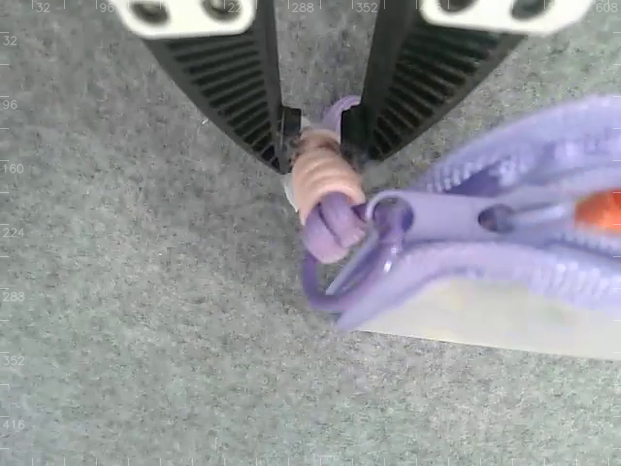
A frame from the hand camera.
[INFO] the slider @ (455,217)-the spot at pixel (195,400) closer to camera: The slider @ (455,217)
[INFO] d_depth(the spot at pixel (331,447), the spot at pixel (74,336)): 5.0 cm
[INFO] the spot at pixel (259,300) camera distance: 25.3 cm
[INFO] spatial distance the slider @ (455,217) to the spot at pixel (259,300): 18.5 cm
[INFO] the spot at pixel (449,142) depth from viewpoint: 22.4 cm
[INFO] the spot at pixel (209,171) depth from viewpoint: 22.1 cm
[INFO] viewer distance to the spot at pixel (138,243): 23.3 cm
